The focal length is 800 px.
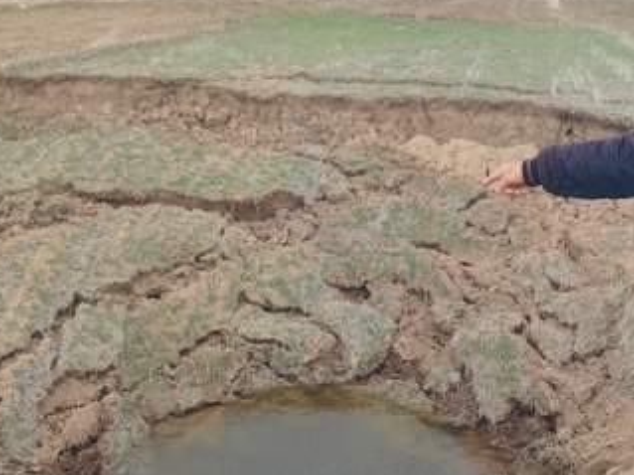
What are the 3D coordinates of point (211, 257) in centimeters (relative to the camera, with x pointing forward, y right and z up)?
(871, -115, -22)

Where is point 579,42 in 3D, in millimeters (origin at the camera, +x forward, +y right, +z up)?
(16832, 5431, 4035)

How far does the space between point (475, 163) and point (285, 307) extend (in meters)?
3.05

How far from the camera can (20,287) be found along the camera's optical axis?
763 centimetres

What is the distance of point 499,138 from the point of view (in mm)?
10382

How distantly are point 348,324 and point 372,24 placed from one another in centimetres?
1218

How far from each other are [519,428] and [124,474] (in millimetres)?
3623

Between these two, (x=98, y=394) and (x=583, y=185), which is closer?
(x=583, y=185)

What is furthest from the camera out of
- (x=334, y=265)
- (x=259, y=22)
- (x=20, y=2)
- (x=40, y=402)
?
(x=20, y=2)

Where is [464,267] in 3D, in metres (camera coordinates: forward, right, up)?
(9.00, 1.64, -0.33)

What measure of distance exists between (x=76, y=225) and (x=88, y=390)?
209cm

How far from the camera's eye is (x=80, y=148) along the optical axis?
9747 millimetres

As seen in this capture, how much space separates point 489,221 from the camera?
936cm

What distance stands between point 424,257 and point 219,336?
2468 mm

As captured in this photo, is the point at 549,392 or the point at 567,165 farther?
the point at 549,392

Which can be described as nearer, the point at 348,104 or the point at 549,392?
the point at 549,392

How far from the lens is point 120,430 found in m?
7.16

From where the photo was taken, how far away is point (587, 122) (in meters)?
10.0

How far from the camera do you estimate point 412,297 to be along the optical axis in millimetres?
8800

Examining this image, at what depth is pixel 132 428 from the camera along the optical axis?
7.27m

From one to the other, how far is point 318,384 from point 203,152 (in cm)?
342

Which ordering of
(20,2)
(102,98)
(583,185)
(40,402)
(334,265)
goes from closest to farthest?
1. (583,185)
2. (40,402)
3. (334,265)
4. (102,98)
5. (20,2)

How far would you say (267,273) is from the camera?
28.8ft
